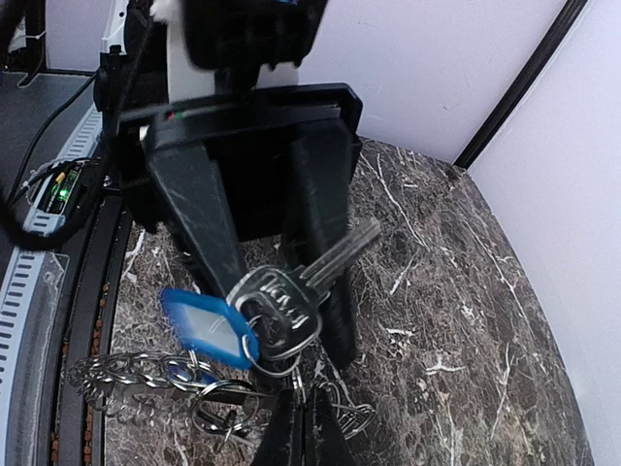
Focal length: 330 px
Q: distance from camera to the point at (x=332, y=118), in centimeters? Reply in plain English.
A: The point at (x=332, y=118) appears at a camera distance of 12.0cm.
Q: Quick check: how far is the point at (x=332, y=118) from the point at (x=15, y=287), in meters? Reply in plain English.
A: The point at (x=15, y=287) lies at a distance from the point at (x=332, y=118) of about 0.330m.
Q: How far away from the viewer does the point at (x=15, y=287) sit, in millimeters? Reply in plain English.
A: In camera coordinates, the point at (x=15, y=287) has a depth of 240mm.
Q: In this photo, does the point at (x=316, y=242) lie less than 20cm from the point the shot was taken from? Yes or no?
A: Yes
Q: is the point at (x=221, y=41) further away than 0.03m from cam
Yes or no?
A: Yes
